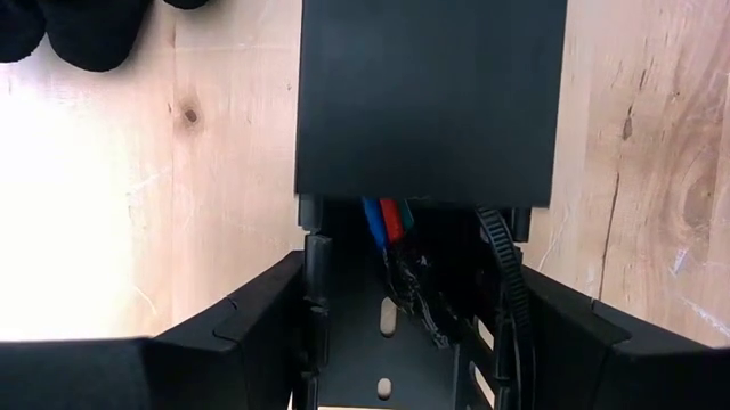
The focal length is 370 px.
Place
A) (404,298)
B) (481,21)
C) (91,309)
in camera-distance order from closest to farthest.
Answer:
1. (481,21)
2. (404,298)
3. (91,309)

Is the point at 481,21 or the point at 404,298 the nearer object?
the point at 481,21

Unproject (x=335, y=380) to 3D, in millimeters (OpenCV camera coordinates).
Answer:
(-9, 48, 103)

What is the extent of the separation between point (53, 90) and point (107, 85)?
0.018 meters

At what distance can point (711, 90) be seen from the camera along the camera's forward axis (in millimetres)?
118

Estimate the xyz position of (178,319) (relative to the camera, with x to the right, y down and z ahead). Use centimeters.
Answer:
(-6.3, 3.7, 12.2)

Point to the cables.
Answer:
[388,222]

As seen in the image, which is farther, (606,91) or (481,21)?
(606,91)

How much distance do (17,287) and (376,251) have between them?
12.1 centimetres

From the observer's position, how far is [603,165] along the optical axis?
0.392ft

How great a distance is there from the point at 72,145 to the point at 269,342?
10.2cm

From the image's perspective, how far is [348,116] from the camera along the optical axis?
7.6 cm

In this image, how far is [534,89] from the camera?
0.239 ft

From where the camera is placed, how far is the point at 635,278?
122 mm

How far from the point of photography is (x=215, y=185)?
0.119 m

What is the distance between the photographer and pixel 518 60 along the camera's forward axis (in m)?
0.073

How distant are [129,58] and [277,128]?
5.2 centimetres

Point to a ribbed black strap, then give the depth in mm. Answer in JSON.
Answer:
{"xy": [510, 285], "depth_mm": 81}

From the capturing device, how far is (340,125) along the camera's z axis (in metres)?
0.076
